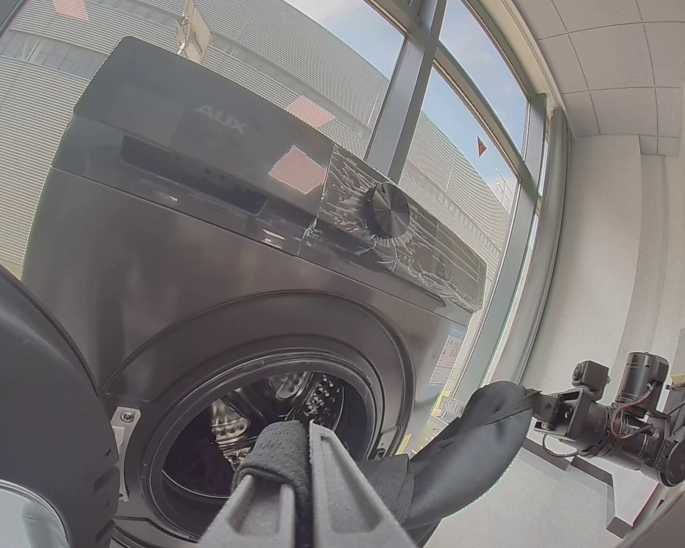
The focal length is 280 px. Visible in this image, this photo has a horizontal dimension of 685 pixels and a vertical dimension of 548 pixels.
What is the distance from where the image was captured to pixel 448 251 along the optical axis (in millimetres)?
390

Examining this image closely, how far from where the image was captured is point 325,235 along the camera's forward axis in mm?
257

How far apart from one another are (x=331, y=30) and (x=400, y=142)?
591 mm

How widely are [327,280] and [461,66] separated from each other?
5.569 ft

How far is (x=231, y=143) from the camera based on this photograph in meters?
0.190

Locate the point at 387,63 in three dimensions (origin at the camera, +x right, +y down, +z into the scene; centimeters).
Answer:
(24.5, -99.8, 113.5)

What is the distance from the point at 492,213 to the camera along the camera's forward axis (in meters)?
1.827

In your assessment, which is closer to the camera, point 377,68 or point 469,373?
point 377,68

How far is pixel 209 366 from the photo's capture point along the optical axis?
0.225 metres

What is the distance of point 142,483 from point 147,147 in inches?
12.67

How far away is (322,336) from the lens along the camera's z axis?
29.5cm

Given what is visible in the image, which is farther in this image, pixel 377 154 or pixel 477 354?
pixel 477 354

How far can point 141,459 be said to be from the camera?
19.1cm

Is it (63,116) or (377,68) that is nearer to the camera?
(63,116)

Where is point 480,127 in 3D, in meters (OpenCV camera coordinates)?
(0.906, -0.929, 1.584)

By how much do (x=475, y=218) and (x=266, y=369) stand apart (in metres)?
1.774

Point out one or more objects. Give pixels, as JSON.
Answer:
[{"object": "black garment", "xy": [465, 455]}]

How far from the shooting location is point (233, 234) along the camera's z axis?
209 mm
